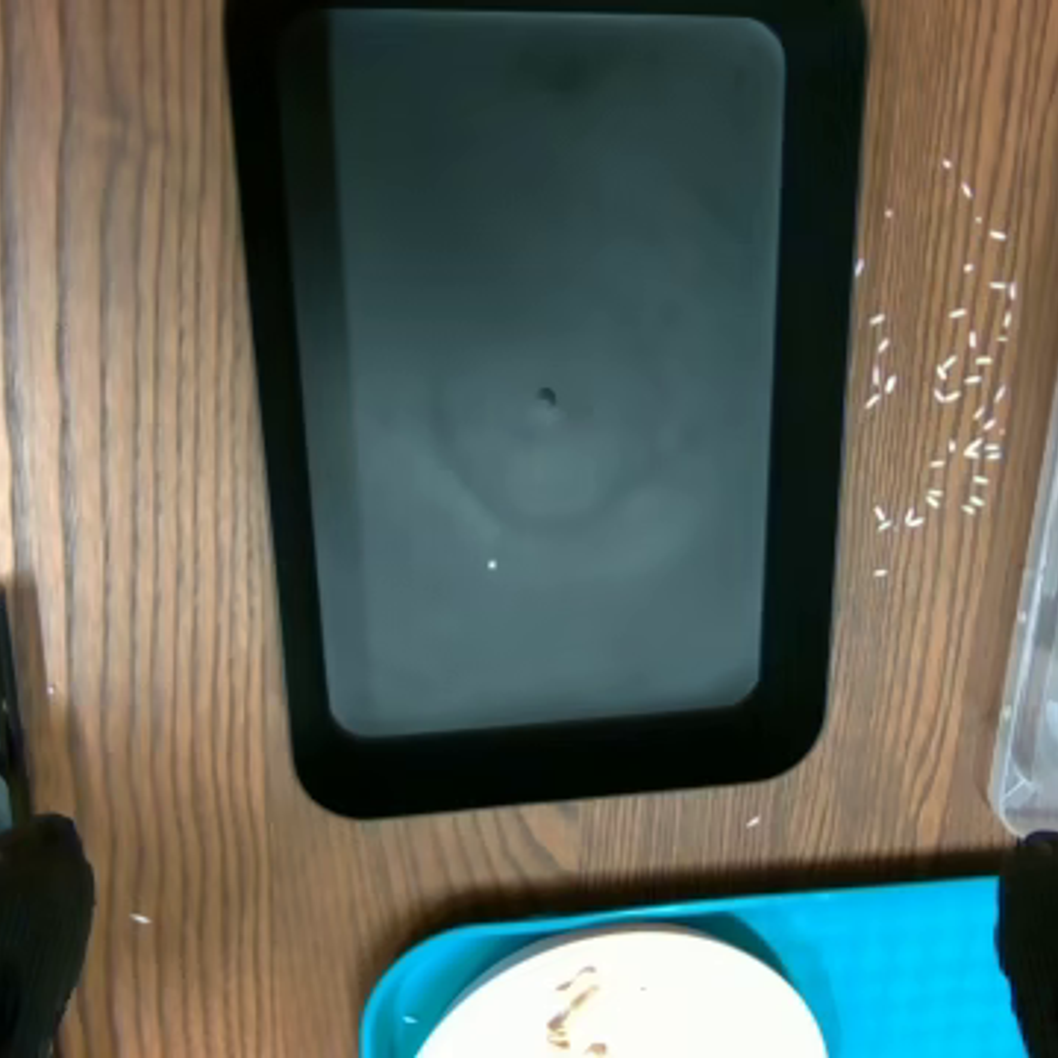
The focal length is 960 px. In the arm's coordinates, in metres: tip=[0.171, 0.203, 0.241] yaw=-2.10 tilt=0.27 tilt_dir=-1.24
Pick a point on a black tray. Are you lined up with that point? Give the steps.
Black tray: pixel (551, 177)
Where the gripper would land: (421, 452)
Gap right in the picture ~ 0.045 m
Gap up in the picture ~ 0.092 m
Picture right, in the arm's axes = (cos(yaw), sin(yaw)) = (cos(-2.10), sin(-2.10)) = (-0.505, -0.863)
Picture up, in the arm's axes = (-sin(yaw), cos(yaw)) = (0.863, -0.505)
Move = gap right * picture right + gap up * picture up = 0.045 * (-0.505, -0.863) + 0.092 * (0.863, -0.505) = (0.057, -0.085) m
New position = tip + move = (0.171, 0.203) + (0.057, -0.085) = (0.228, 0.118) m
Distance to move = sqrt(0.057**2 + (-0.085)**2) = 0.102 m
Lined up (within 0.02 m)? 0.102 >= 0.02, so no
